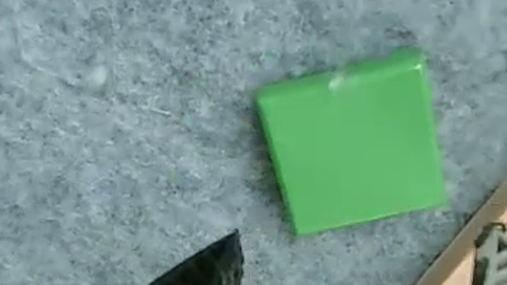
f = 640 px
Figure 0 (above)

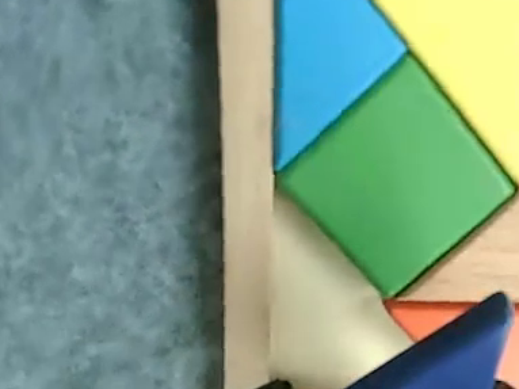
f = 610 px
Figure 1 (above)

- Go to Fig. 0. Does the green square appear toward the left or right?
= right
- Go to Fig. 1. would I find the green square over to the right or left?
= right
